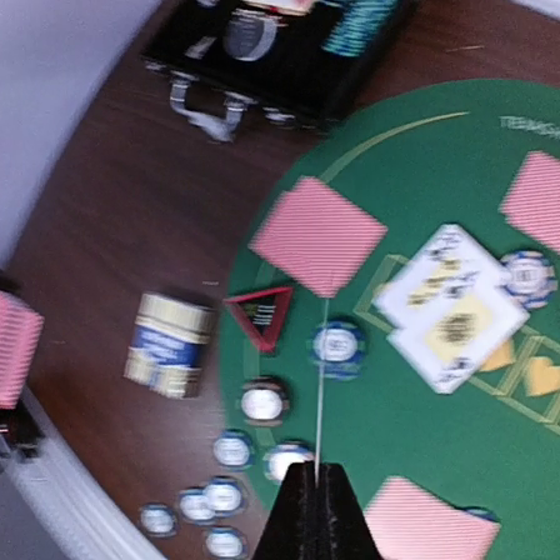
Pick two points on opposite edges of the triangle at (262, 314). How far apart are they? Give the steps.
Actual size ≈ 5.3 cm
Endpoints: (257, 291), (270, 351)
Size in pixels = sqrt((270 - 257)^2 + (351 - 291)^2) = 61 px
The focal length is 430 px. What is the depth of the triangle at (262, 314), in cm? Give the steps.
Depth = focal length * actual size / size in pixels = 430 * 5.3 / 61 = 37.4 cm
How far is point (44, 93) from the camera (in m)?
0.527
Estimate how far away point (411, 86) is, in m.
0.372
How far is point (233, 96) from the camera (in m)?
0.388
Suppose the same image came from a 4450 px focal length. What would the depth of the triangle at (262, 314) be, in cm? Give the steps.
Depth = focal length * actual size / size in pixels = 4450 * 5.3 / 61 = 386.6 cm
